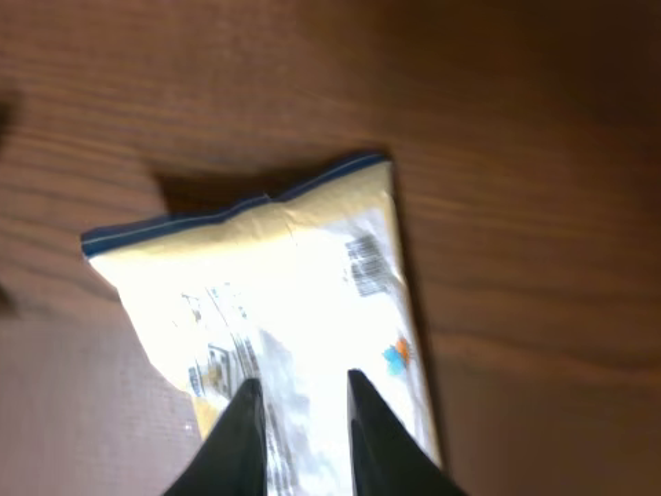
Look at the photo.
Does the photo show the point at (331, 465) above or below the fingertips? Below.
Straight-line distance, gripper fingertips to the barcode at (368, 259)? About 13.1 centimeters.
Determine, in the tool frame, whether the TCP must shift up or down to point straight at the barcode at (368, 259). Down.
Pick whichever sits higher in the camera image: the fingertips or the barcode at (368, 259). The barcode at (368, 259).
